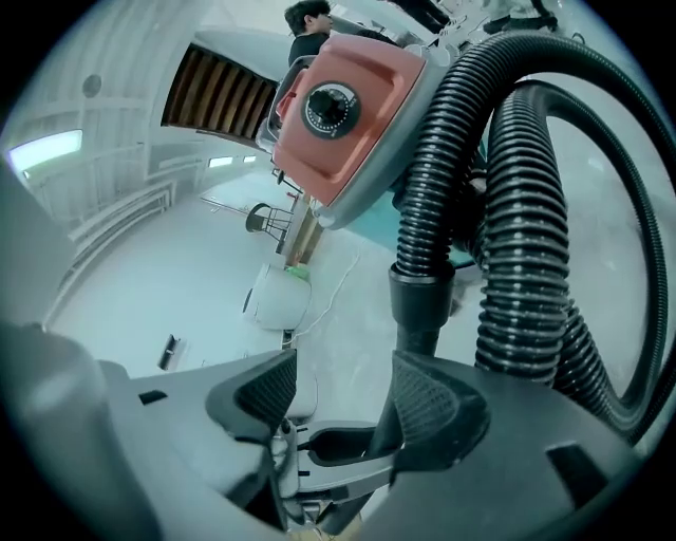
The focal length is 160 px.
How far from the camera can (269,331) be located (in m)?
1.478

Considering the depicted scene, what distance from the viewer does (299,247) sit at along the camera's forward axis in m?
1.925

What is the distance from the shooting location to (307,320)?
3.976ft

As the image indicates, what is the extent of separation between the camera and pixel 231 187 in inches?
135.59

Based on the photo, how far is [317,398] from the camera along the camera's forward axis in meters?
0.709

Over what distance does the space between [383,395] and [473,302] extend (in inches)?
14.31

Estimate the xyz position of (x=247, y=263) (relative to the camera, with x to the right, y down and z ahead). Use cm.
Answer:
(-126.6, -12.5, 199.0)

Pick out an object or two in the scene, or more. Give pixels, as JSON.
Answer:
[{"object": "ribbed coil", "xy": [529, 211]}]

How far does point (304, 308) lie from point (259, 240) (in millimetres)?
1788

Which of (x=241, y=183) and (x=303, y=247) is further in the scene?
(x=241, y=183)

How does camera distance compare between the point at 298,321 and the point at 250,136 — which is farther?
the point at 250,136

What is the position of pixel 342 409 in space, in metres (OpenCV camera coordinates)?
(0.007, 0.551, 0.529)

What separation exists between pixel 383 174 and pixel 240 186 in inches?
203.29

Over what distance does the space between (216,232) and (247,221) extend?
0.570 meters

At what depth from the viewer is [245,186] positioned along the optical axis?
3872mm

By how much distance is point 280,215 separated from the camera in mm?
2662

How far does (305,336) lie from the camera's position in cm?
114.3

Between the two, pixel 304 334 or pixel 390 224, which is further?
pixel 304 334
